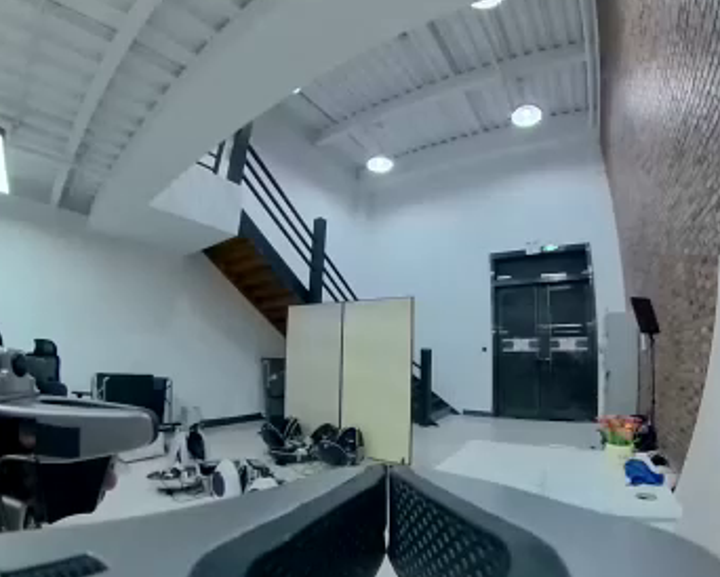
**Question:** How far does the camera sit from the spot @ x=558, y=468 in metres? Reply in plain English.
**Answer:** Along the camera's viewing axis, the spot @ x=558, y=468 is 0.92 meters out.

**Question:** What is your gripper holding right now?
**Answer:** Nothing

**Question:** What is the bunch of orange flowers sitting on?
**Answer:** The white table

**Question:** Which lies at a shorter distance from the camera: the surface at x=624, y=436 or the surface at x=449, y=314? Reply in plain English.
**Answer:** Comparing how far the surface at x=624, y=436 and the surface at x=449, y=314 are from the camera, the nearer is the surface at x=624, y=436.

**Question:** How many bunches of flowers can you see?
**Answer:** One

